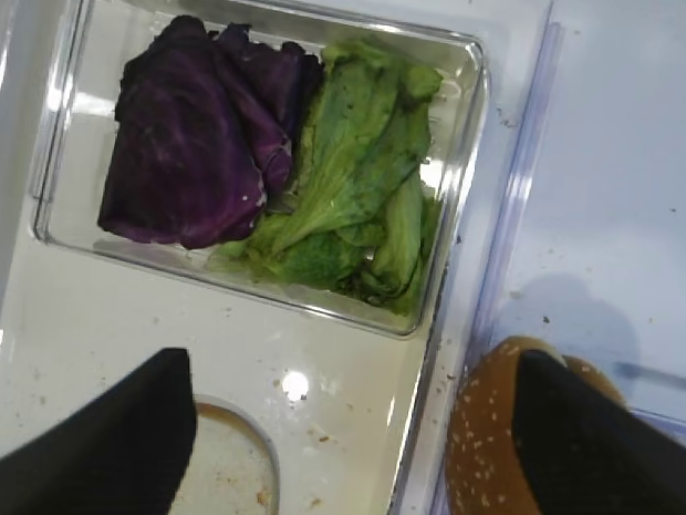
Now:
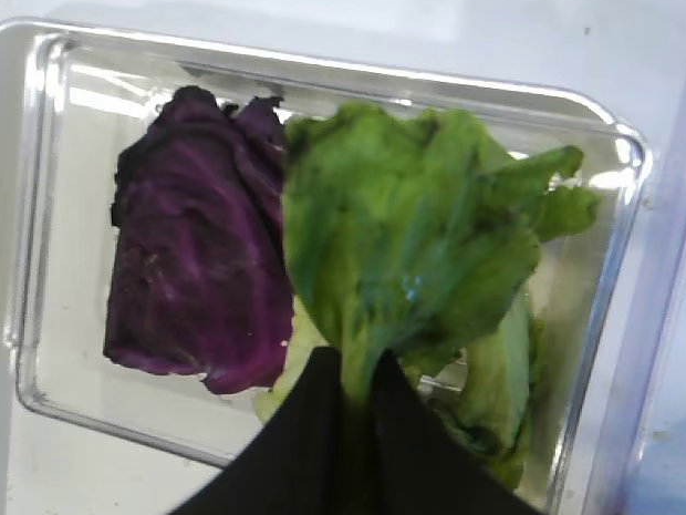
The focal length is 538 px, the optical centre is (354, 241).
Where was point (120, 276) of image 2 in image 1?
[119, 153]
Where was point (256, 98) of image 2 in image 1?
[232, 23]
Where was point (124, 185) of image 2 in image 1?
[127, 87]
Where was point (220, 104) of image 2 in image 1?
[206, 29]
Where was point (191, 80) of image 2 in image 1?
[186, 11]
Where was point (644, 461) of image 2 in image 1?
[502, 313]
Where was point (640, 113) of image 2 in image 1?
[504, 57]
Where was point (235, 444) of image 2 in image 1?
[198, 302]
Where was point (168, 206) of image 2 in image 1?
[163, 95]
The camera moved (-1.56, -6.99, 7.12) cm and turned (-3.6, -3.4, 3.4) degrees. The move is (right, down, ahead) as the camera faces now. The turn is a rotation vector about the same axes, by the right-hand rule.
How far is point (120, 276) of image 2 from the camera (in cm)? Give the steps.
Same point in image 1: (119, 153)
Lens distortion: small
Without the rotation = (119, 153) rotated by (3.6, 3.4, -3.4) degrees = (148, 134)
Shift in y = 134 − 276 = -142 px
Pixels from centre = 134 − 241 = -107 px
Depth = (focal length × move down − pixels from centre × move ahead) / shift = (538 × (-6.99) − (-107) × 7.12) / (-142) = (-3760.62 − (-761.84)) / (-142) = -2998.78 / (-142) = 21.1 cm
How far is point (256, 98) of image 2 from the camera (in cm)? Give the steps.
Same point in image 1: (232, 23)
Lens distortion: small
Without the rotation = (232, 23) rotated by (3.6, 3.4, -3.4) degrees = (248, -7)
Shift in y = -7 − 98 = -105 px
Pixels from centre = -7 − 241 = -248 px
Depth = (focal length × move down − pixels from centre × move ahead) / shift = (538 × (-6.99) − (-248) × 7.12) / (-105) = (-3760.62 − (-1765.76)) / (-105) = -1994.86 / (-105) = 19.0 cm
